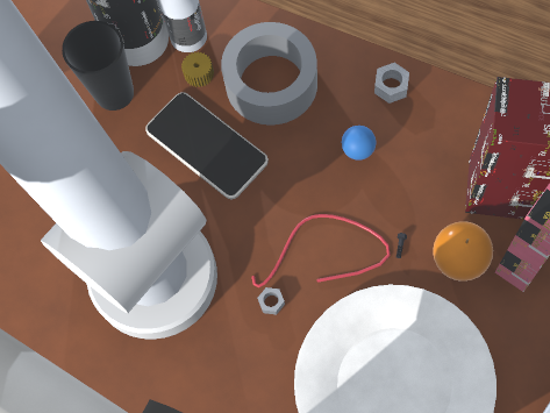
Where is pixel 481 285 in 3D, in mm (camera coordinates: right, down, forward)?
(230, 88, 1012)

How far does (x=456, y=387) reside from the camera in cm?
96.8

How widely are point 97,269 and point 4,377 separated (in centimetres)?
33.2

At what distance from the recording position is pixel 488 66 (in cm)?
200.0

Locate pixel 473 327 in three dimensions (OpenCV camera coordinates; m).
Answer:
(0.214, 0.130, 0.979)

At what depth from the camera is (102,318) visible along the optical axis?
1027mm

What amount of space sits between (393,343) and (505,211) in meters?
0.196

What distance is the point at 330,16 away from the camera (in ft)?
6.784

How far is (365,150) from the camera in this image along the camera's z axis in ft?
3.431

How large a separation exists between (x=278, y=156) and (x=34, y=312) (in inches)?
12.78

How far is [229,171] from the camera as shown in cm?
107.1

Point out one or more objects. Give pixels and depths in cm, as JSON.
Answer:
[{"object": "ball", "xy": [358, 142], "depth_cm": 104.2}, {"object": "phone", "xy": [207, 146], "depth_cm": 108.5}, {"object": "gear", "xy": [198, 69], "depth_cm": 110.6}]

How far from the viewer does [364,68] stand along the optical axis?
1118 mm

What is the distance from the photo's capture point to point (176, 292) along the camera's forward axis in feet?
3.256
